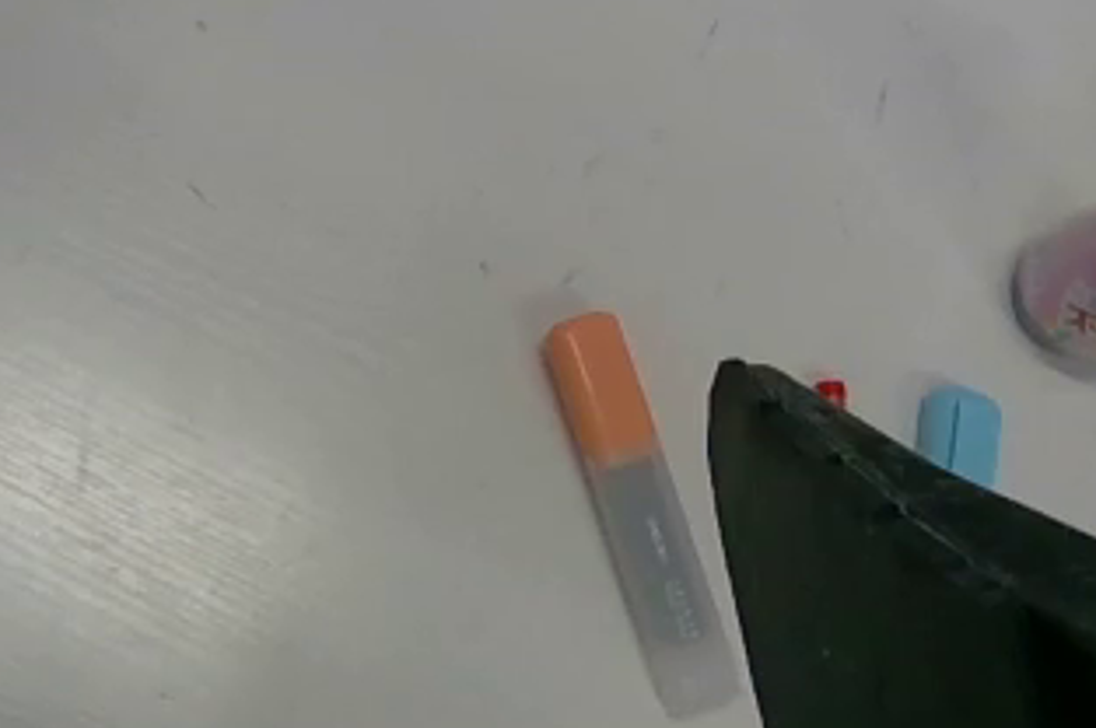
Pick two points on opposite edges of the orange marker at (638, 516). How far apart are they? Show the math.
Actual size ≈ 12.0 cm
Opposite edges: (571, 316), (704, 711)
Apparent size = √((704 - 571)² + (711 - 316)²) = 417 px
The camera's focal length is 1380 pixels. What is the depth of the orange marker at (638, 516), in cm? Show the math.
Depth = focal length × actual size / apparent size = 1380 × 12.0 / 417 = 39.7 cm
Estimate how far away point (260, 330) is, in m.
0.41
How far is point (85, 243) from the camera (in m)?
0.41
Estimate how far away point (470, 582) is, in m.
0.40
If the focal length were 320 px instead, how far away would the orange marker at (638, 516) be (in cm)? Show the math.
Depth = focal length × actual size / apparent size = 320 × 12.0 / 417 = 9.2 cm
